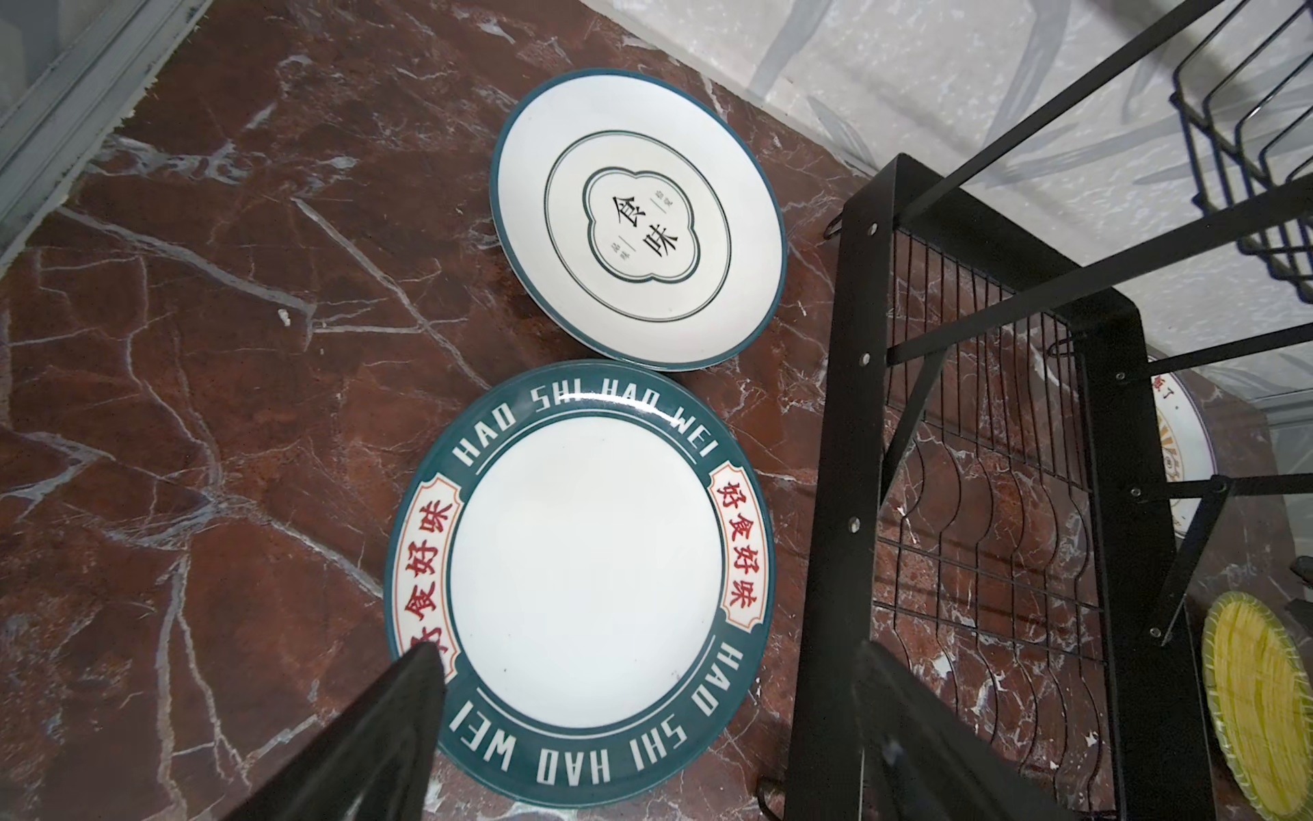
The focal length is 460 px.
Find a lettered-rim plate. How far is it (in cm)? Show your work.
Position in the image: (549, 765)
Opposite edges: (486, 395), (680, 770)
Size in pixels = √((680 − 486)² + (770 − 395)²) = 422 px
Actual size ≈ 19.7 cm
Depth = focal length × actual size / size in pixels = 460 × 19.7 / 422 = 21.5 cm
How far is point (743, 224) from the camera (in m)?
0.335
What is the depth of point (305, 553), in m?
0.210
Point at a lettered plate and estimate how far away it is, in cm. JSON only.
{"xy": [581, 562], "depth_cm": 24.6}
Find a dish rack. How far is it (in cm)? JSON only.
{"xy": [991, 369], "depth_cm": 41.9}
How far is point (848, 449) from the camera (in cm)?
27.2
